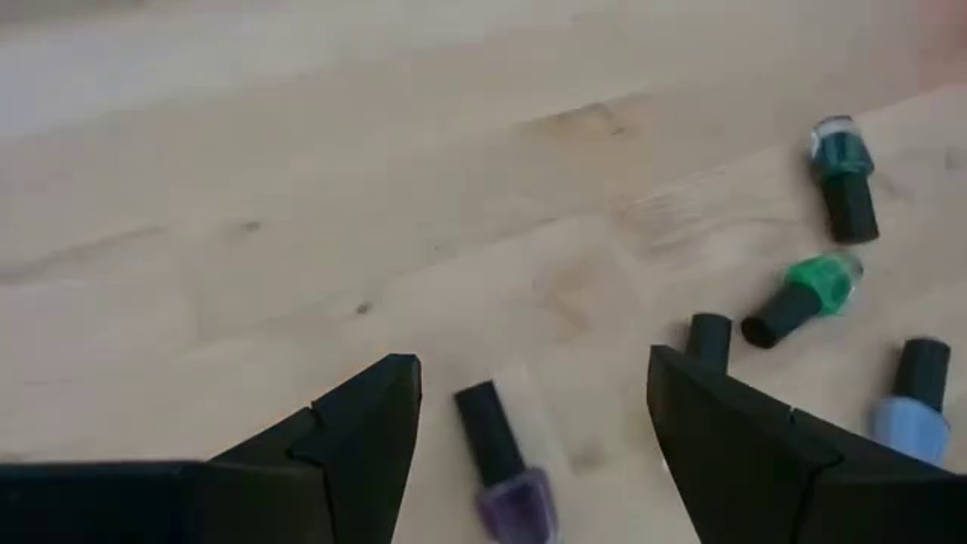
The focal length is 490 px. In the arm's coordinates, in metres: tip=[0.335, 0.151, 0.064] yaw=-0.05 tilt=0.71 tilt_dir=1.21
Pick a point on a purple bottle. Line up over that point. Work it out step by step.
Purple bottle: at (502, 472)
Where the gripper would land: (469, 389)
Gap right in the image ≈ 0.010 m
Gap up in the image ≈ -0.027 m
Image right, in the arm's axes = (cos(yaw), sin(yaw)) = (cos(-0.05), sin(-0.05)) = (0.999, -0.050)
Image up, in the arm's axes = (-sin(yaw), cos(yaw)) = (0.050, 0.999)
Move = gap right × image right + gap up × image up = 0.010 × (0.999, -0.050) + (-0.027) × (0.050, 0.999) = (0.009, -0.027) m
Goal = tip + move = (0.335, 0.151) + (0.009, -0.027) = (0.344, 0.124) m
Distance to move = √(0.009² + (-0.027)²) = 0.028 m
Lined up before moving (within 0.02 m)? 0.028 ≥ 0.02, so no
